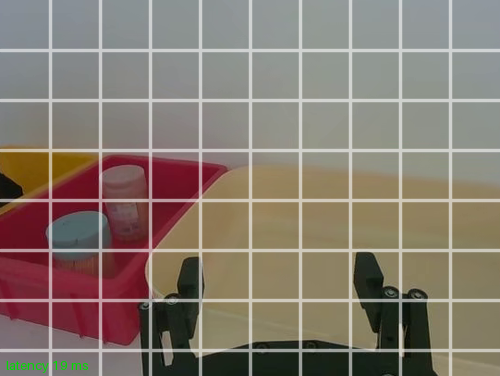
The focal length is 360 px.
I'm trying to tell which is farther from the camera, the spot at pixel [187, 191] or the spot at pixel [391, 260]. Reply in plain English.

the spot at pixel [187, 191]

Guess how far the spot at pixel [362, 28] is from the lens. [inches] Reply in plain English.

About 14.3 inches from the camera.

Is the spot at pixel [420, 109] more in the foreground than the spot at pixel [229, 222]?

yep

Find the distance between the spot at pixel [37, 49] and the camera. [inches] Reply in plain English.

Maybe 19.6 inches.

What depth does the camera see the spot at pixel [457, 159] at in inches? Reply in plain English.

Depth: 15.3 inches.

